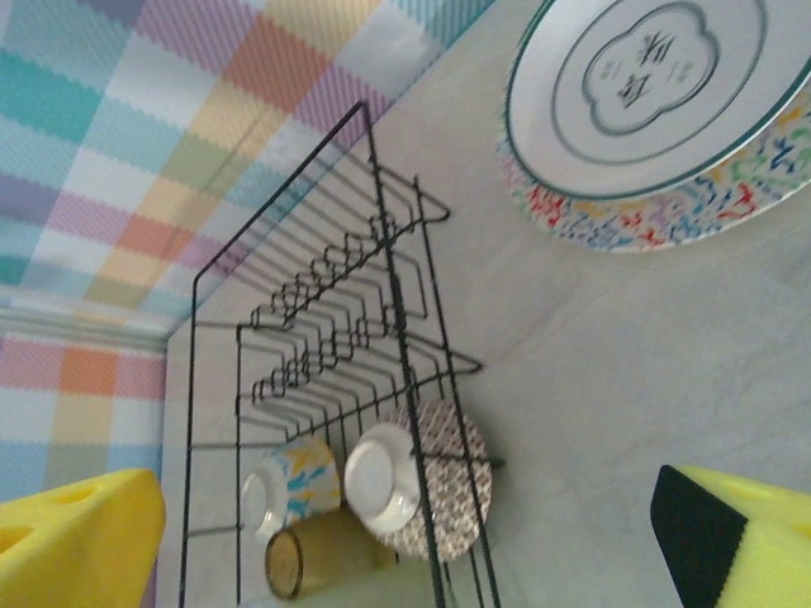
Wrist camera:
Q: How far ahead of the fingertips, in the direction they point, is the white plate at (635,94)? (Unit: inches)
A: Looks like 11.7 inches.
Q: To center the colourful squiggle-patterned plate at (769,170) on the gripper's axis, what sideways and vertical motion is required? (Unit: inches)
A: It's 7.8 inches to the right and 0.8 inches up.
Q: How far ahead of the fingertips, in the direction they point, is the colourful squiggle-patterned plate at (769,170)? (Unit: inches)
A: Looks like 8.1 inches.
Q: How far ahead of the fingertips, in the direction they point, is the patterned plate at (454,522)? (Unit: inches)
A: Looks like 6.5 inches.
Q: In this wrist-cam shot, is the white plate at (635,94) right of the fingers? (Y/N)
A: Y
